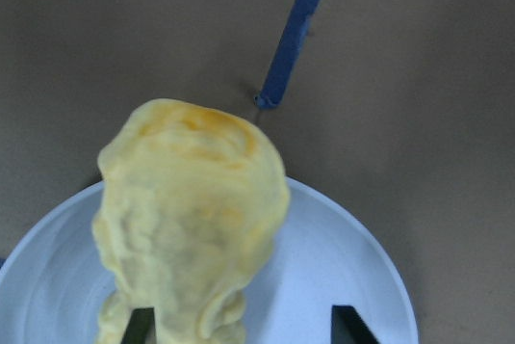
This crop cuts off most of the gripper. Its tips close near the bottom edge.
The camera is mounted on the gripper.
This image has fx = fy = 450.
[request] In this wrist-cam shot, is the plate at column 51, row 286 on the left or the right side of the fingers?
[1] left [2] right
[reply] 1
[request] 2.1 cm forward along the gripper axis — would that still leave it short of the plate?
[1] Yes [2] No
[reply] 1
